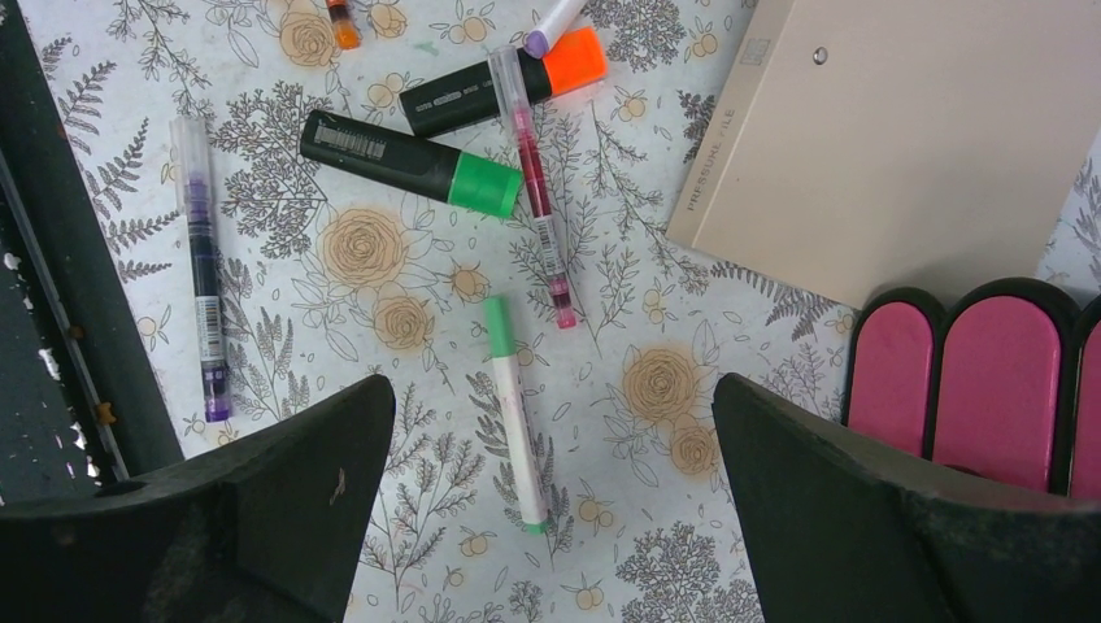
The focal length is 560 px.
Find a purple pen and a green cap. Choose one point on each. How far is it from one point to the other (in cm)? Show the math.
Purple pen: pixel (188, 129), depth ~ 25.4 cm
Green cap: pixel (487, 182), depth ~ 27.4 cm
Difference across the image ~ 13.6 cm
Depth difference = 27.4 - 25.4 = 2.0 cm
Distance = sqrt(difference across the image**2 + depth difference**2) = sqrt(13.6**2 + 2.0**2) = 13.7 cm
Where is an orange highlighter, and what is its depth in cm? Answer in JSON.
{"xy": [346, 33], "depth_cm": 27.2}
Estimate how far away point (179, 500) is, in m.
0.068
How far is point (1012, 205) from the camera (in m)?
0.336
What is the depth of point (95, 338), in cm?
25.7
